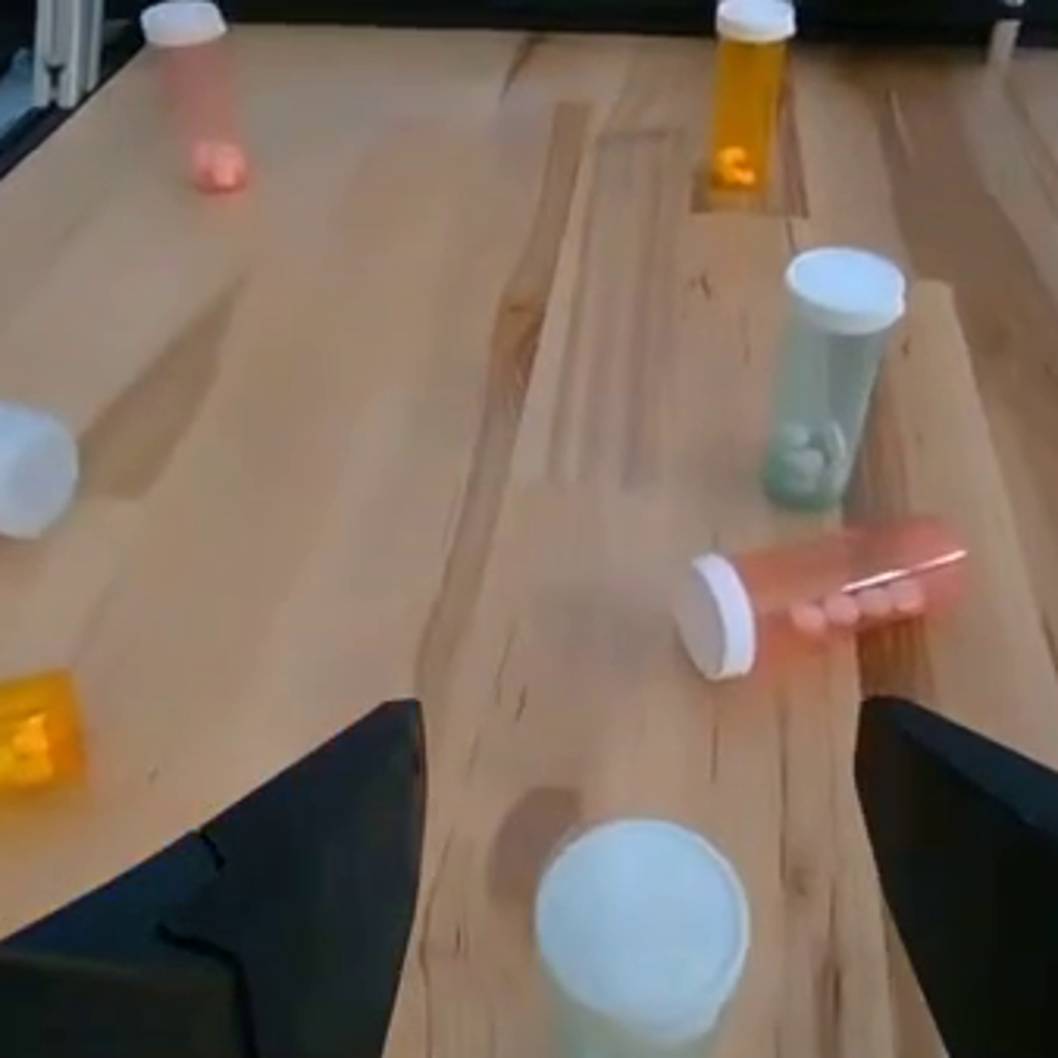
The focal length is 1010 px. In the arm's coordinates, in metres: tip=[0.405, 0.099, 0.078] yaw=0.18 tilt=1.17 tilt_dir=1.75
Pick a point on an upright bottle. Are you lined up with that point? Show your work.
Upright bottle: at (636, 962)
Spot straight below the gripper: (650, 865)
Gap right in the image ≈ -0.002 m
Gap up in the image ≈ -0.012 m
Image right, in the arm's axes = (cos(yaw), sin(yaw)) = (cos(0.18), sin(0.18)) = (0.984, 0.179)
Image up, in the arm's axes = (-sin(yaw), cos(yaw)) = (-0.179, 0.984)
Move = gap right * image right + gap up * image up = -0.002 * (0.984, 0.179) + (-0.012) * (-0.179, 0.984) = (0.000, -0.012) m
Goal = tip + move = (0.405, 0.099) + (0.000, -0.012) = (0.405, 0.087) m
Distance to move = sqrt(0.000^2 + (-0.012)^2) = 0.012 m
Lined up (within 0.02 m)? 0.012 < 0.02, so yes
